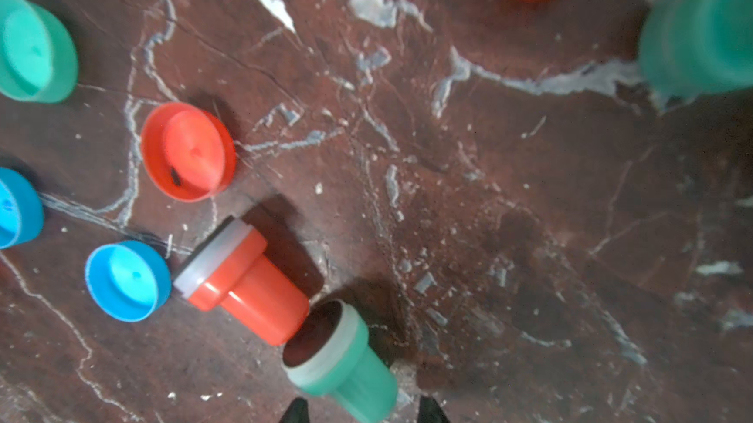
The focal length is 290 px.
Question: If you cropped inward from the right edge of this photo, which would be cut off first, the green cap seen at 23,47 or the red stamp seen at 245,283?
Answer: The red stamp

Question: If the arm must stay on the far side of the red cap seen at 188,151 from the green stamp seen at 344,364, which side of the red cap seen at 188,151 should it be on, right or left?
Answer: Left

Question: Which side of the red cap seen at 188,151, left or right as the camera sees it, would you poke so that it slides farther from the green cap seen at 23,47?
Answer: Left

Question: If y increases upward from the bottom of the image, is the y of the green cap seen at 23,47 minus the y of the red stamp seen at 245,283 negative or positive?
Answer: Positive

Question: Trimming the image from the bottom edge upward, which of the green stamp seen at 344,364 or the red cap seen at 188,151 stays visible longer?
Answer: The red cap

